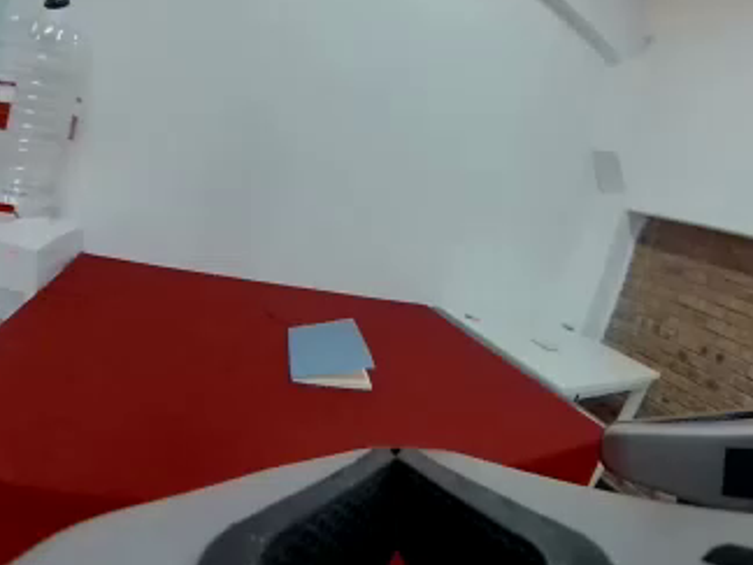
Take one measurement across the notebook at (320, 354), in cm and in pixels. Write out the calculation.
Real size: about 16.0 cm
Edge pixels: (289, 354), (370, 354)
Size in the image = 370 - 289 = 81 px
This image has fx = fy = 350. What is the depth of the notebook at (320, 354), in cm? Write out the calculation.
Depth = focal length * real size / size in the image = 350 * 16.0 / 81 = 69.1 cm
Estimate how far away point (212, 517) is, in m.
0.067
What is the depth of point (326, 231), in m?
1.103
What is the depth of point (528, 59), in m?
1.226
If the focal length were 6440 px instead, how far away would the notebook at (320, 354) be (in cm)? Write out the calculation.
Depth = focal length * real size / size in the image = 6440 * 16.0 / 81 = 1272.1 cm
